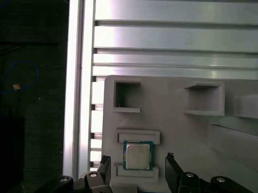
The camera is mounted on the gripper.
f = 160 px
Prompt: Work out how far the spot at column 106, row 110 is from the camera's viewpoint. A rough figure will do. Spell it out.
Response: Two hundred sixteen millimetres.

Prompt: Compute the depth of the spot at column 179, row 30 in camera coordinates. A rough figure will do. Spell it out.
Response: Two hundred twenty-three millimetres.

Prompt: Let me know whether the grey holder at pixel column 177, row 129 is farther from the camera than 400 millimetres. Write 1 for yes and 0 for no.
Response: 0

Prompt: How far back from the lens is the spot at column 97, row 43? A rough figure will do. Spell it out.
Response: Two hundred twenty-five millimetres.

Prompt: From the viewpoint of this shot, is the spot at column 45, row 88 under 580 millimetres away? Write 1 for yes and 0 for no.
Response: 0

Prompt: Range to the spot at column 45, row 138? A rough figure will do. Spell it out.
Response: One thousand fifty-four millimetres.

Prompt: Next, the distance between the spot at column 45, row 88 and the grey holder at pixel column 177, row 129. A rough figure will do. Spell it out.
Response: One thousand sixty-five millimetres.

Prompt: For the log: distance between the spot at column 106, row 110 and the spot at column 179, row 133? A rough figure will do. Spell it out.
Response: One hundred three millimetres.

